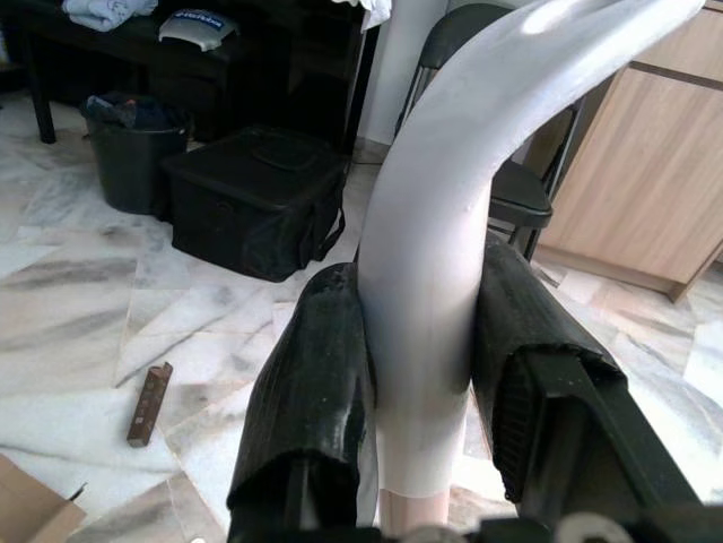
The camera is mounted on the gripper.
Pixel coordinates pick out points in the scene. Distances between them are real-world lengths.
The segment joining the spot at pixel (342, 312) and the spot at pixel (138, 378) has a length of 93.0cm.
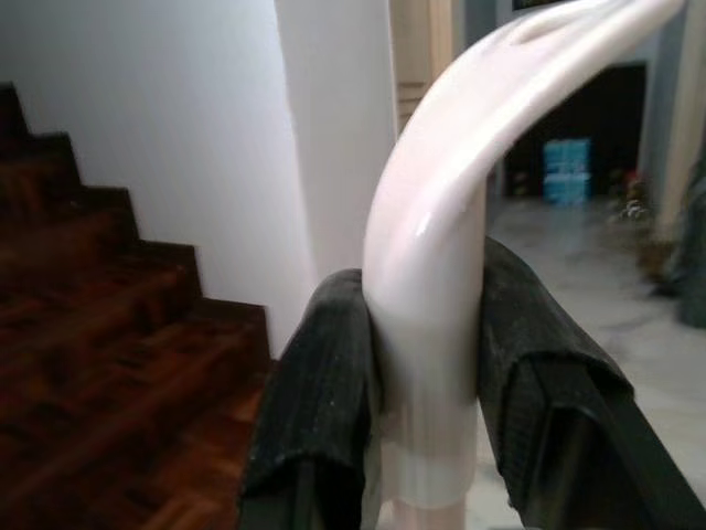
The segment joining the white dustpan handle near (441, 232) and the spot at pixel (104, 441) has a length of 97.1cm.
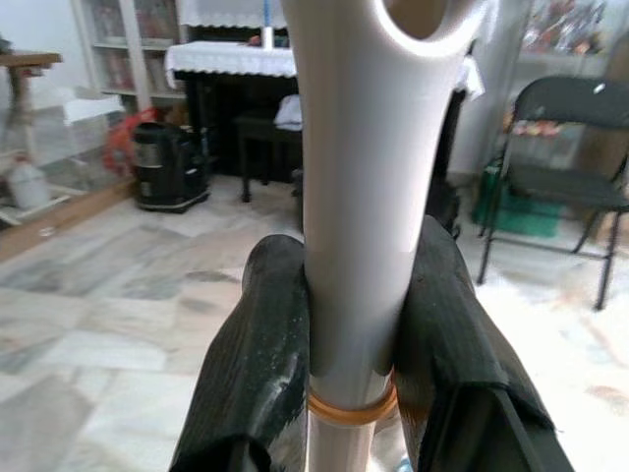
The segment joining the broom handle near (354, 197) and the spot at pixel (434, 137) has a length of 1.6cm.
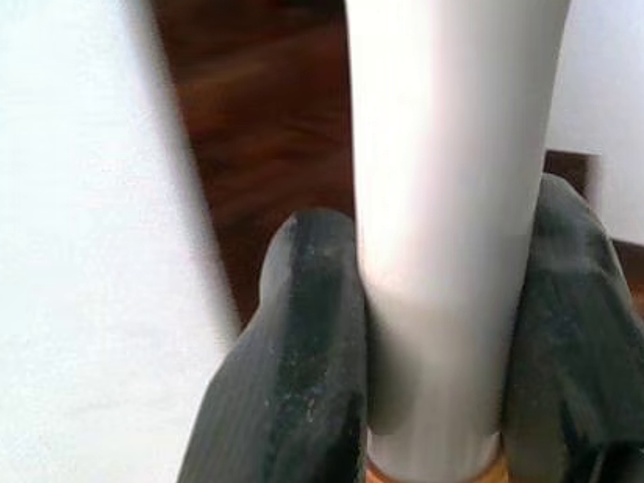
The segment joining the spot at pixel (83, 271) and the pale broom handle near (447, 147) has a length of 34.4cm.
